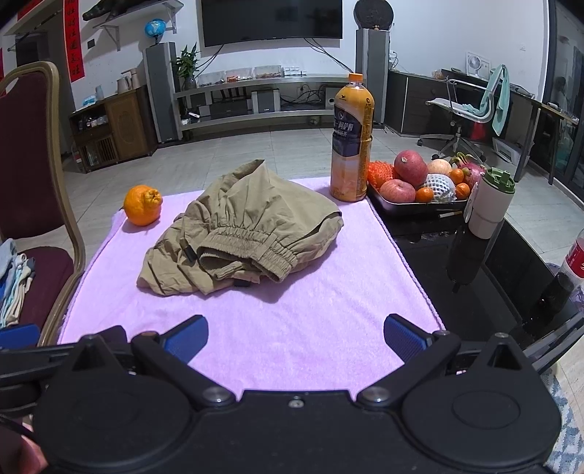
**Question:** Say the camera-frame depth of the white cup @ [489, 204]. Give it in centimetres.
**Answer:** approx. 49.0 centimetres

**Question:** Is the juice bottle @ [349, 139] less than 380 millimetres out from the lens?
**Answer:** nope

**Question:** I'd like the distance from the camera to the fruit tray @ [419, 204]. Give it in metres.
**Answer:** approx. 0.580 metres

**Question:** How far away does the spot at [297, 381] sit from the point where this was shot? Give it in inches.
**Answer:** approx. 13.0 inches

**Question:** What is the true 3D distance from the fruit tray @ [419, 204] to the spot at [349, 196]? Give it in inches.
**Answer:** approx. 6.7 inches

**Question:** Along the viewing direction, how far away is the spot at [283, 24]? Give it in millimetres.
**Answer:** approx. 1747 millimetres

